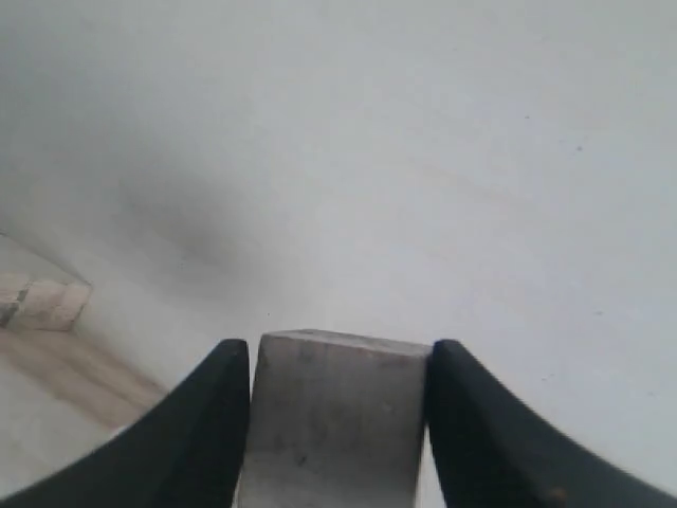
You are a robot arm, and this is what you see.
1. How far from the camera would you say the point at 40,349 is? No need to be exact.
0.19 m
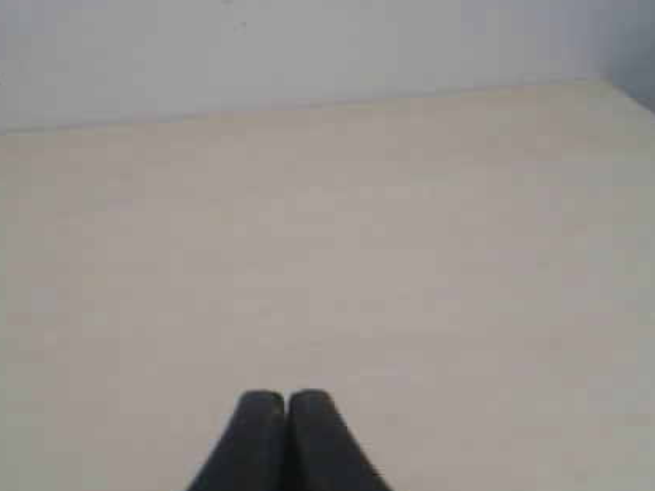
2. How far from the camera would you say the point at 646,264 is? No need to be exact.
0.49 m
